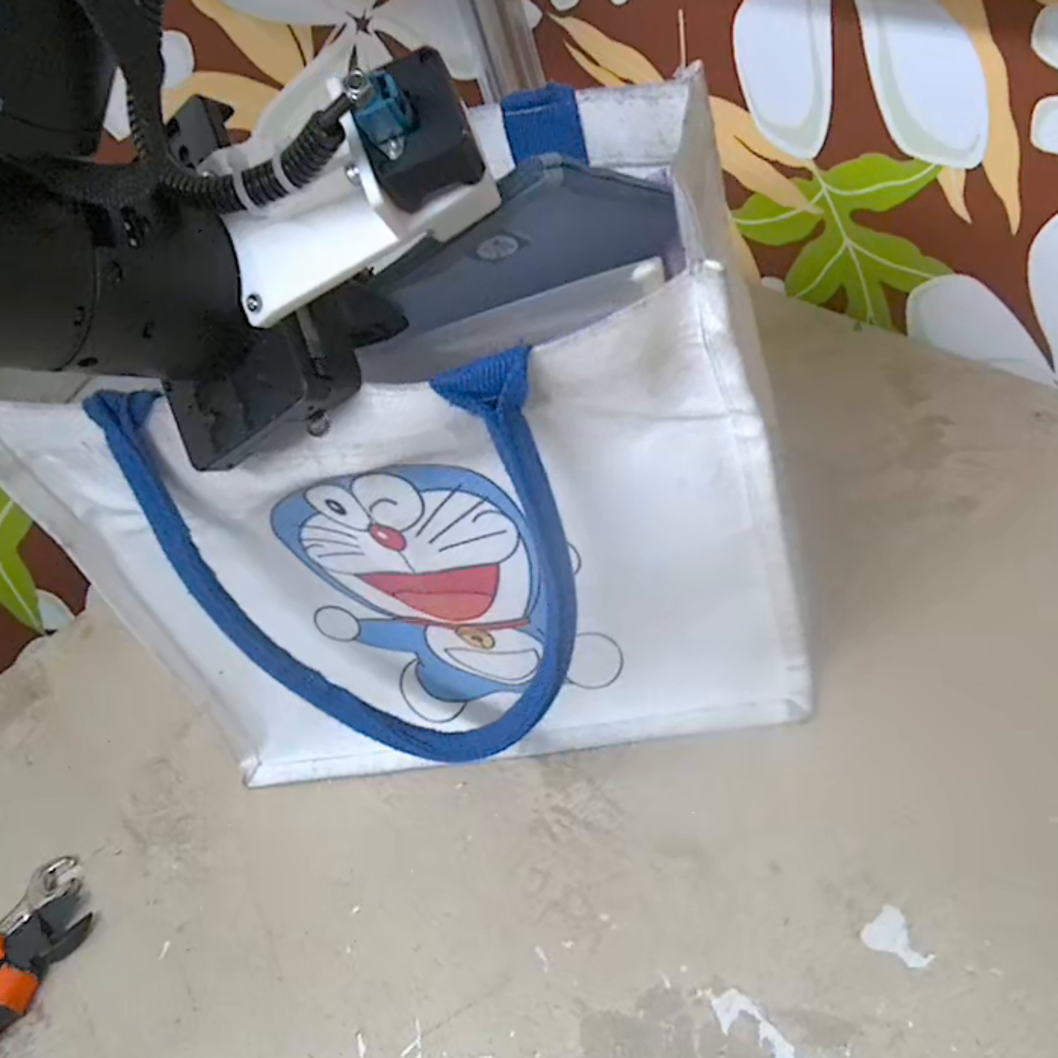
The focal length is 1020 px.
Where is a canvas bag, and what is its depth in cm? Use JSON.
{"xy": [606, 426], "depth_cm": 37.8}
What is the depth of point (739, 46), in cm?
65.0
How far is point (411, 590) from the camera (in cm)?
46.1
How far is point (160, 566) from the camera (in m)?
0.45
